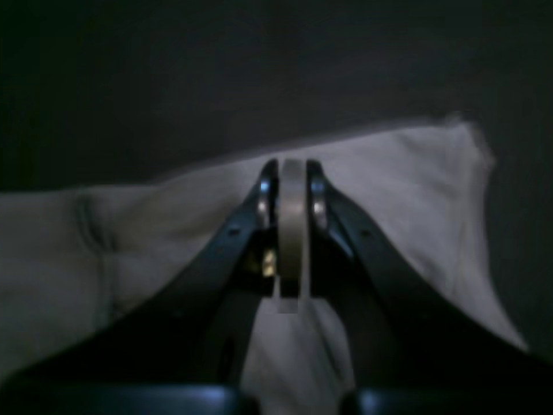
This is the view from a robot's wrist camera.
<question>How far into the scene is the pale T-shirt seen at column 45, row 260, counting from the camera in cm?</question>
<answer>26.0 cm.</answer>
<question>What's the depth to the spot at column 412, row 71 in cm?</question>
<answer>Around 24.3 cm.</answer>
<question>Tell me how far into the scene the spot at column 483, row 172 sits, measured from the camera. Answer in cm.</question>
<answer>I'd estimate 22.8 cm.</answer>
